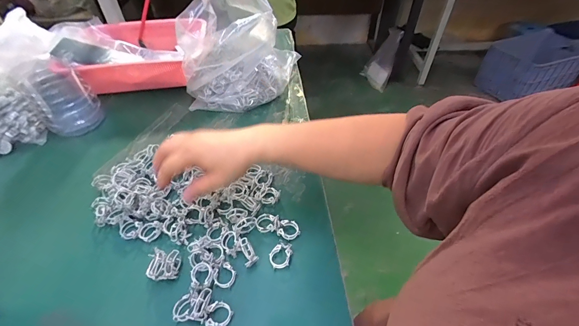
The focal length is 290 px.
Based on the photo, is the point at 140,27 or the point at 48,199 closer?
the point at 48,199

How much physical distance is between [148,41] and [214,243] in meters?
0.591

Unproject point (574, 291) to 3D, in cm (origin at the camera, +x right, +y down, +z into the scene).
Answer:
(14.8, 6.6, 15.0)

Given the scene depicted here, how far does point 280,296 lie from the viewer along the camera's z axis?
33.4 centimetres

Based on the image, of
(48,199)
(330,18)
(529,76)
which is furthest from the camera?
(330,18)

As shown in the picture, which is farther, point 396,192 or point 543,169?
point 396,192

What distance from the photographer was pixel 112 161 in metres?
0.495

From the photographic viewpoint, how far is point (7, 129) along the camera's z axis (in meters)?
0.512

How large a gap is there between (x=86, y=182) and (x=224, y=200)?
0.844 feet

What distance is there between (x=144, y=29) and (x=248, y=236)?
61.1 cm

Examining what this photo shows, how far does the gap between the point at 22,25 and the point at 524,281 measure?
907 millimetres

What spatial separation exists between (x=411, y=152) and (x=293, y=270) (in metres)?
0.196

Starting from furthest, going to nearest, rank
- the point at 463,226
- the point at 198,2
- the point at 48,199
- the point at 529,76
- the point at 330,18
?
1. the point at 330,18
2. the point at 529,76
3. the point at 198,2
4. the point at 48,199
5. the point at 463,226

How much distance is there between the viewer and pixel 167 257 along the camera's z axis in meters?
0.350

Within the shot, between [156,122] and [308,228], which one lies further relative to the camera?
[156,122]

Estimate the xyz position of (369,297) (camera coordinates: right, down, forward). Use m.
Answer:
(0.288, 0.486, 1.044)

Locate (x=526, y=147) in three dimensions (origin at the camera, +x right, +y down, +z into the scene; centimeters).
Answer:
(15.0, -1.0, 18.4)

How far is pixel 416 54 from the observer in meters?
2.187

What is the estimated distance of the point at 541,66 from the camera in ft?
5.860

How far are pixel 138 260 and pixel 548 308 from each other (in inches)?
15.73

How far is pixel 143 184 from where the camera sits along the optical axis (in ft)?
1.448

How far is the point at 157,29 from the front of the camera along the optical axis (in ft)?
2.328

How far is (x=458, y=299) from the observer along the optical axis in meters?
0.191
